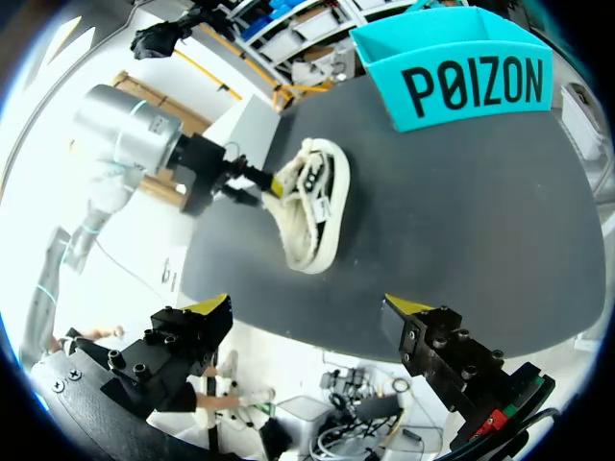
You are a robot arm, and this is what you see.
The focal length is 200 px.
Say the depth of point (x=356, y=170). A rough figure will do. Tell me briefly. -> Looks like 0.36 m.
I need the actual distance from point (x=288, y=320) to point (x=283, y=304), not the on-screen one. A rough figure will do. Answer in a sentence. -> I'd say 0.03 m.
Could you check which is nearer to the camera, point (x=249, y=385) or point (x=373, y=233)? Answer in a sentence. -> Point (x=373, y=233) is closer to the camera.
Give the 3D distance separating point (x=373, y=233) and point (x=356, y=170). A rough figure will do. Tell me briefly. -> roughly 0.13 m
